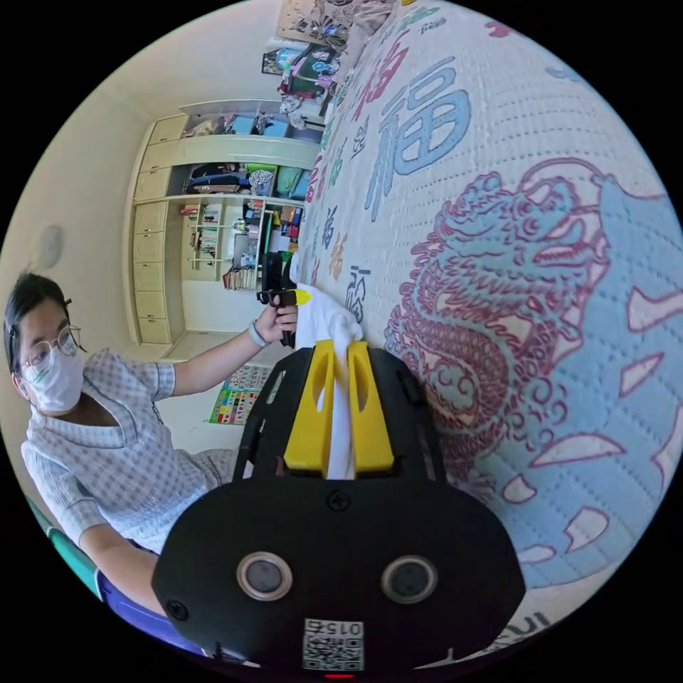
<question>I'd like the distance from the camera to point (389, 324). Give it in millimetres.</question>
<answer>It's 141 mm away.</answer>
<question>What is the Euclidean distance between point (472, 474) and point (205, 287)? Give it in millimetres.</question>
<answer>Roughly 3491 mm.</answer>
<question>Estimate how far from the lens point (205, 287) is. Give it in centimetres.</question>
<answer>That's 261.3 cm.</answer>
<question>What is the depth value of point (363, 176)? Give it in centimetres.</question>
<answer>Approximately 19.2 cm.</answer>
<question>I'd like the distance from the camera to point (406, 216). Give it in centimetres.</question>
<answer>About 12.2 cm.</answer>
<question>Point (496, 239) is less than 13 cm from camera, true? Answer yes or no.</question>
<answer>yes</answer>
